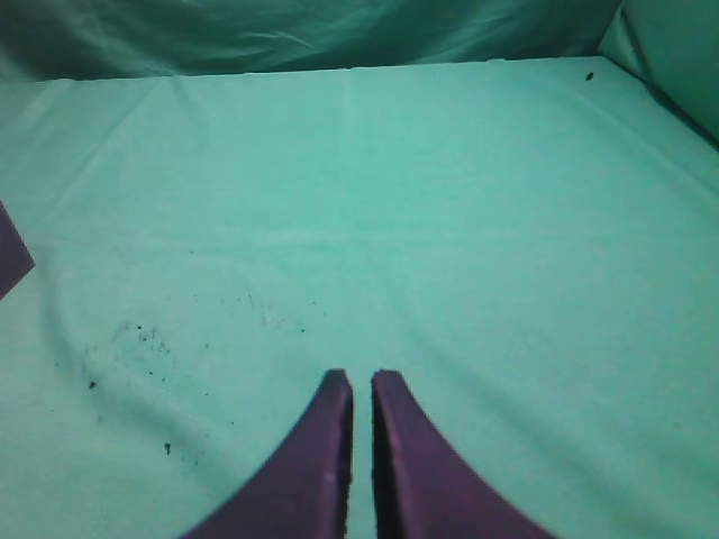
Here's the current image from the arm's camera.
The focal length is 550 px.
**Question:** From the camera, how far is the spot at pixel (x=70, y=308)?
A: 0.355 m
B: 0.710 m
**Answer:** A

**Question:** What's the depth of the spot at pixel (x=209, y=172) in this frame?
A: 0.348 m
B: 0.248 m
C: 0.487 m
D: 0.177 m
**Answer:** C

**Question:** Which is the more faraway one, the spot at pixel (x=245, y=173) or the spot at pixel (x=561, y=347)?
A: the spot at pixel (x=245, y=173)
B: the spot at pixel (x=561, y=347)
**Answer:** A

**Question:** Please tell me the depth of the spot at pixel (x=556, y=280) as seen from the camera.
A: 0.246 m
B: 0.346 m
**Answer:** B

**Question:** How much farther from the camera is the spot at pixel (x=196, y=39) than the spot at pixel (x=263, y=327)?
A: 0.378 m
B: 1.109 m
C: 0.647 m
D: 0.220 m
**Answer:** A

